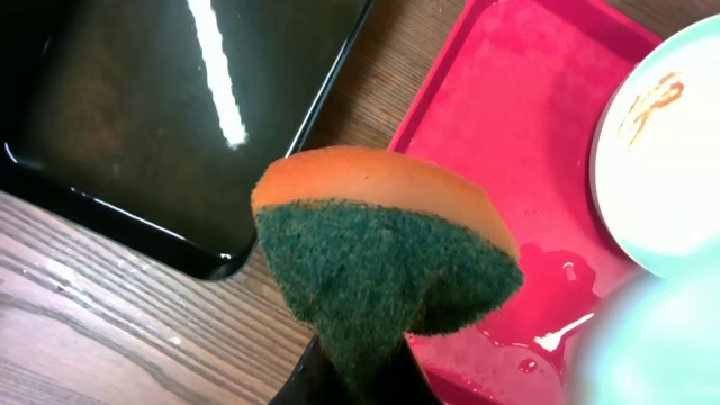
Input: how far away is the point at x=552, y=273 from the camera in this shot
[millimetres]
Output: The point at x=552, y=273 sits about 273mm away.
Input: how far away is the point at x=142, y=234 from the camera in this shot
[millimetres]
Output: The point at x=142, y=234 sits about 234mm away.
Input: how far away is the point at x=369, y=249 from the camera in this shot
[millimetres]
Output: The point at x=369, y=249 sits about 65mm away.
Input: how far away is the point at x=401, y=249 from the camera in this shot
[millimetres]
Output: The point at x=401, y=249 sits about 65mm away.
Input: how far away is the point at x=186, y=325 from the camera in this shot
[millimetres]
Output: The point at x=186, y=325 sits about 259mm away.
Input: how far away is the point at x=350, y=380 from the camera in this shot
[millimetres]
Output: The point at x=350, y=380 sits about 62mm away.
